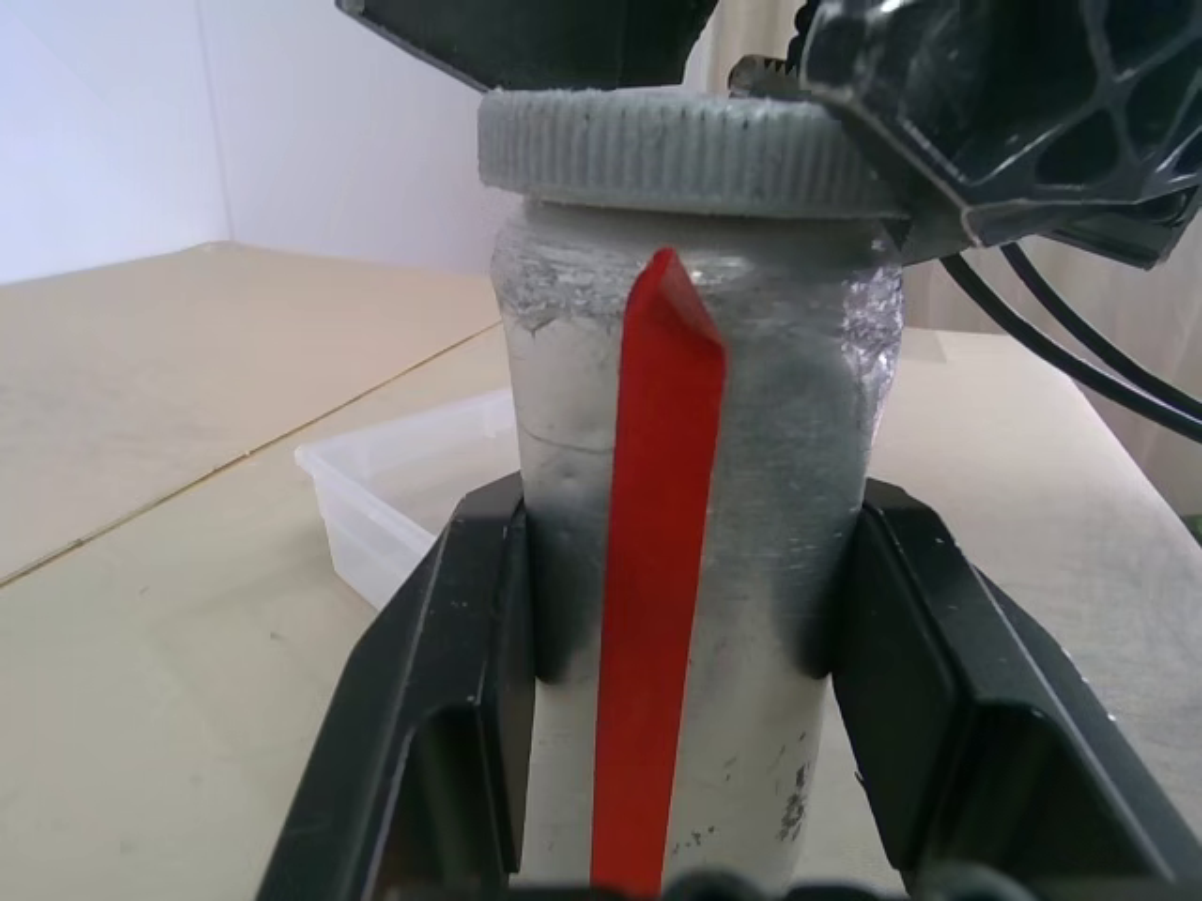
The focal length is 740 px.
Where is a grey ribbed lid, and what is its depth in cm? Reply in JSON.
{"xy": [673, 151], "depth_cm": 6.1}
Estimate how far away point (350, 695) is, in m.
0.063
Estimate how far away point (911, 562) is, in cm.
7.1
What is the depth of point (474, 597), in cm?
6.8
